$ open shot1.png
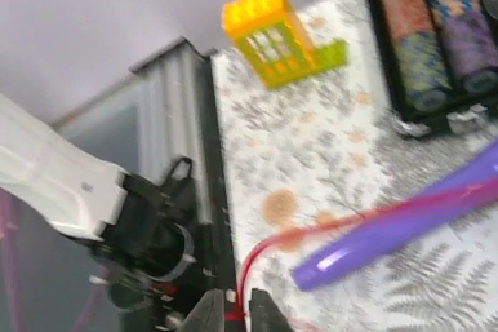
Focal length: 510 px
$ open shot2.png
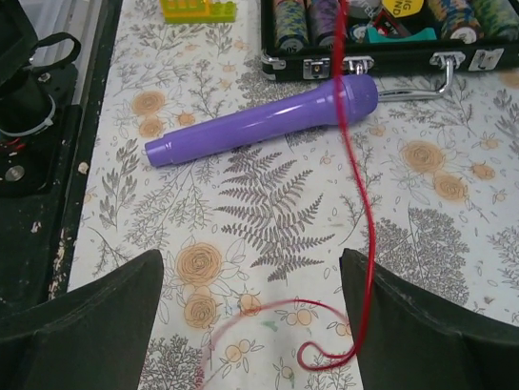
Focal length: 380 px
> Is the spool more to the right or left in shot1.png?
right
